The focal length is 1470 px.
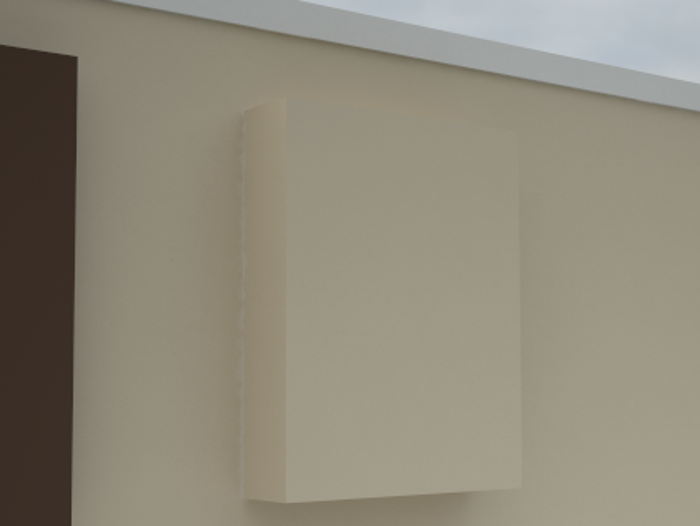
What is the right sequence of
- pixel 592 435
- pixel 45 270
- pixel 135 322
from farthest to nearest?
pixel 592 435
pixel 135 322
pixel 45 270

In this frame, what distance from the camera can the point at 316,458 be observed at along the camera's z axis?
4976 millimetres

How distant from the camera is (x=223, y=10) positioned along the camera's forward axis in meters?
5.21

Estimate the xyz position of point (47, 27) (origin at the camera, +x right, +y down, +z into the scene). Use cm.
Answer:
(-96, -75, 484)

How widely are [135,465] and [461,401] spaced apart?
1.21 meters

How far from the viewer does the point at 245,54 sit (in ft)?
17.3

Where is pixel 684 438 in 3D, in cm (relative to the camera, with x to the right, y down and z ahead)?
(149, 78, 646)

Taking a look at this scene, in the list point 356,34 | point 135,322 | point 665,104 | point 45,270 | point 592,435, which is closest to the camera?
point 45,270

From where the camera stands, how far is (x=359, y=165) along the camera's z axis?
17.0 feet

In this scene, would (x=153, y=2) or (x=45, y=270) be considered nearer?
(x=45, y=270)

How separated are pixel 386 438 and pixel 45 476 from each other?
1.19 m

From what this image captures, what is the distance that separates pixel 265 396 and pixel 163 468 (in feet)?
1.33

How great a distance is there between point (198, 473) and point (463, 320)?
43.6 inches

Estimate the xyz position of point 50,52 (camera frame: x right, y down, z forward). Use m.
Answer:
(-0.92, -0.65, 4.70)

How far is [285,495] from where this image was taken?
4.90 m

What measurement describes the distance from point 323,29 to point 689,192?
2.07 meters

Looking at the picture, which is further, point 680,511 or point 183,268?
point 680,511

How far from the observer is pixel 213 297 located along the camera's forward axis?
16.8 feet

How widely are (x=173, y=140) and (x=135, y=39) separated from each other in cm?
36

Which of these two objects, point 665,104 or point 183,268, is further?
point 665,104

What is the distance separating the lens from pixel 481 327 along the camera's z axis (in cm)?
545

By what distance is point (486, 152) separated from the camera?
18.1ft

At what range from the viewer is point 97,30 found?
4.94 m
